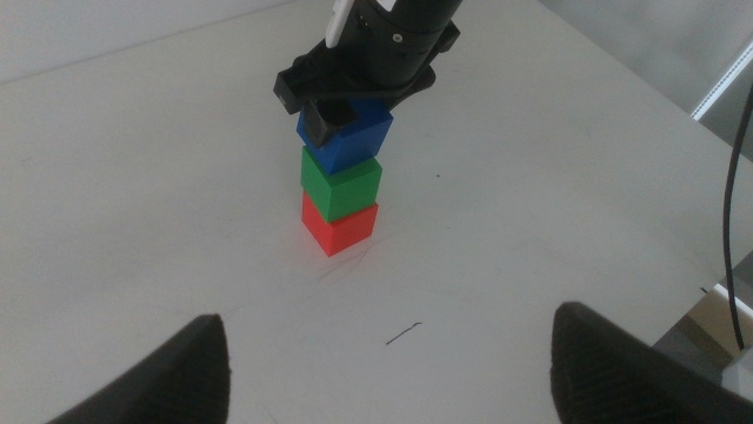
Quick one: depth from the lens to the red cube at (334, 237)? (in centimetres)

49.3

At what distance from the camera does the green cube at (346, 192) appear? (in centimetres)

44.7

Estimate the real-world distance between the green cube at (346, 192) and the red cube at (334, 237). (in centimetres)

6.2

